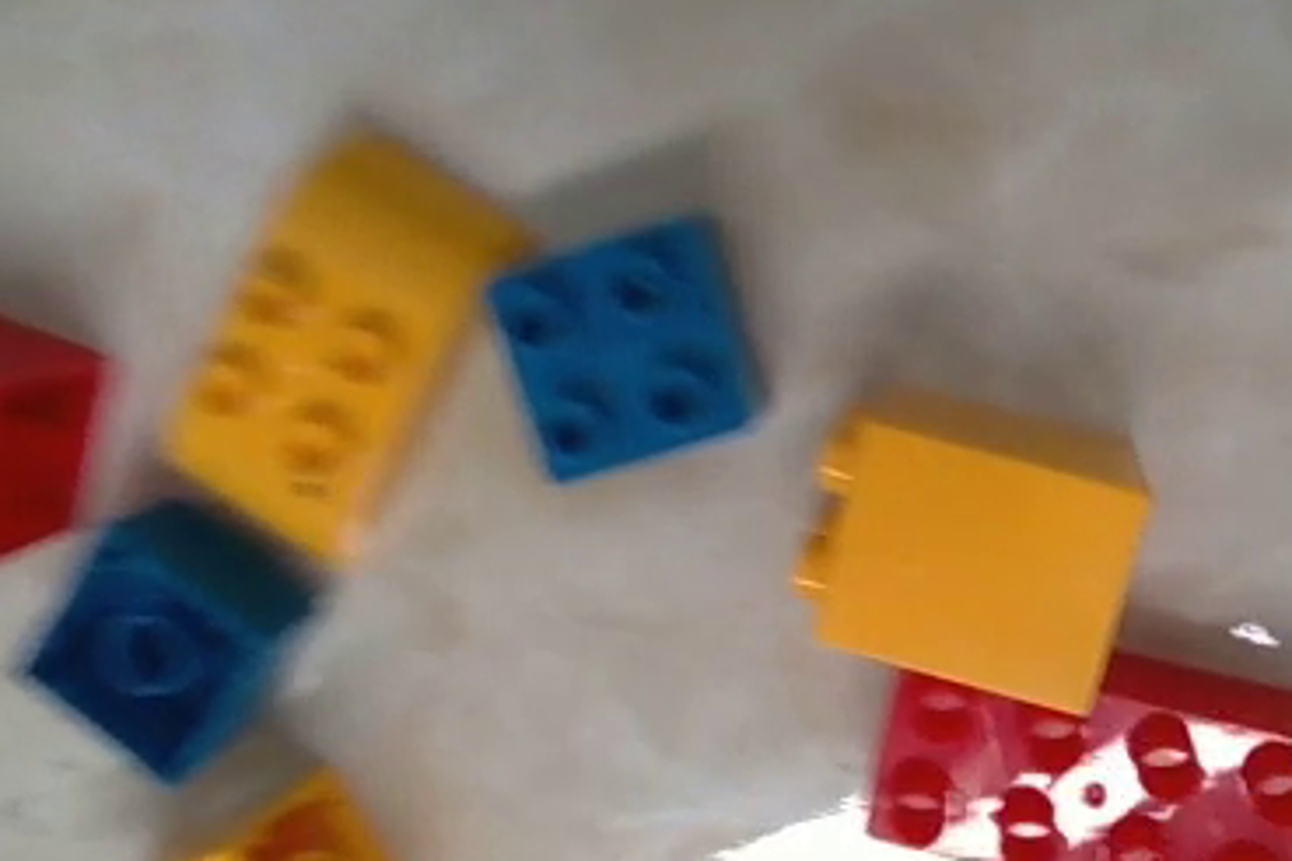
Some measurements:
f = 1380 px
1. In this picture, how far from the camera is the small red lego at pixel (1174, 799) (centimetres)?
Its depth is about 19.3cm.
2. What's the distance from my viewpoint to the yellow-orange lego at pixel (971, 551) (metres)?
Close to 0.179m.
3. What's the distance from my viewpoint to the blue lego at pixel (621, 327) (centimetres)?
Estimated at 19.3cm.
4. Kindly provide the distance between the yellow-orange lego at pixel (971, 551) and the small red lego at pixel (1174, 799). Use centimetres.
Around 4.9cm, point to point.
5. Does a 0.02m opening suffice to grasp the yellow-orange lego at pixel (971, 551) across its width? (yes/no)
no
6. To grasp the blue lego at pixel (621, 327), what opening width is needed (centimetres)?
Approximately 3.3cm.
